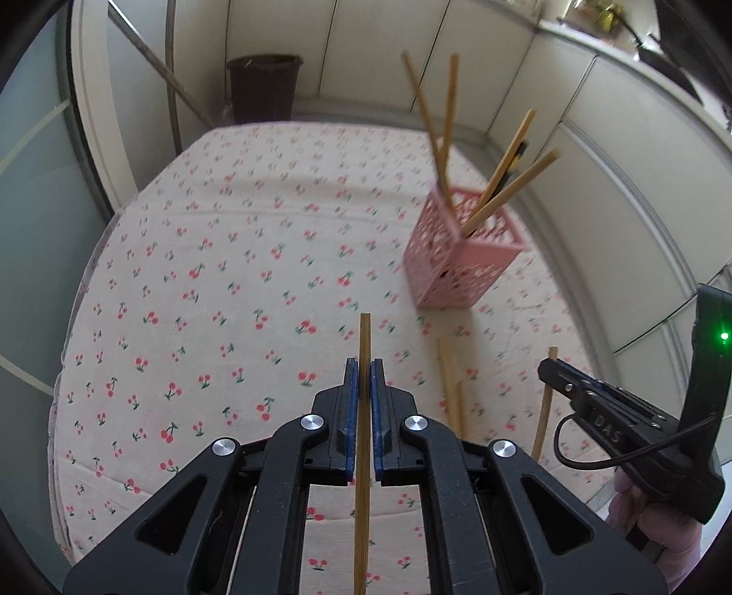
If I drew a straight line from the surface at column 290, row 249 to the surface at column 255, row 303, how long would it be? Answer in millimetres.
Answer:
72
Please tell me the depth of the surface at column 346, row 128 as seen from the camera. Answer in millimetres.
Answer:
441
Which one is closer to the lens, the surface at column 411, row 190 or the surface at column 255, row 303, in this image?
Answer:
surface at column 255, row 303
Find the depth of the surface at column 220, row 408. Answer in millimetres.
Answer:
188
